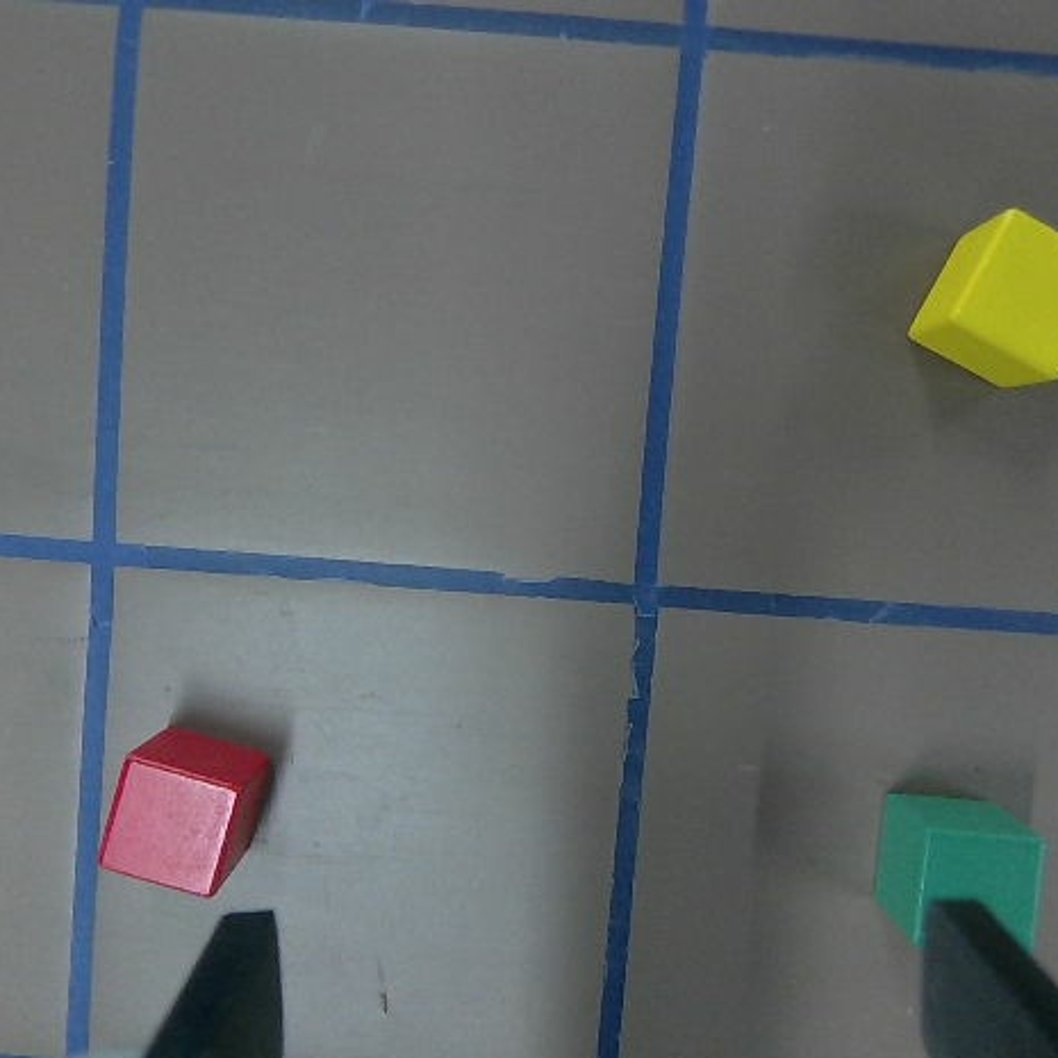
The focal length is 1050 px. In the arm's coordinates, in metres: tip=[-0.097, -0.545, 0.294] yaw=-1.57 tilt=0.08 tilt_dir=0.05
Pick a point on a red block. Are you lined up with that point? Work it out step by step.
Red block: at (189, 802)
Going straight down, the gripper lands at: (548, 656)
Gap right in the picture ≈ -0.145 m
Gap up in the picture ≈ -0.049 m
Picture right, in the arm's axes = (cos(yaw), sin(yaw)) = (cos(-1.57), sin(-1.57)) = (0.001, -1.000)
Picture up, in the arm's axes = (-sin(yaw), cos(yaw)) = (1.000, 0.001)
Move = gap right · picture right + gap up · picture up = -0.145 · (0.001, -1.000) + (-0.049) · (1.000, 0.001) = (-0.049, 0.145) m
Target = tip + move = (-0.097, -0.545) + (-0.049, 0.145) = (-0.146, -0.400) m
Distance to move = √((-0.049)² + 0.145²) = 0.153 m
Lined up (within 0.02 m)? 0.153 ≥ 0.02, so no
